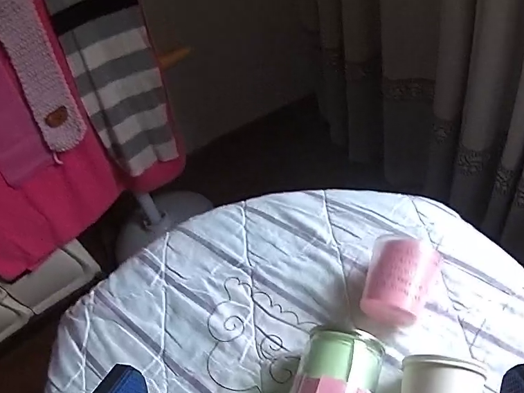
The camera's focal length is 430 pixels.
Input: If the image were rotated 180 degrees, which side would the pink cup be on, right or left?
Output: left
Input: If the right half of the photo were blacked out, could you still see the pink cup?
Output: no
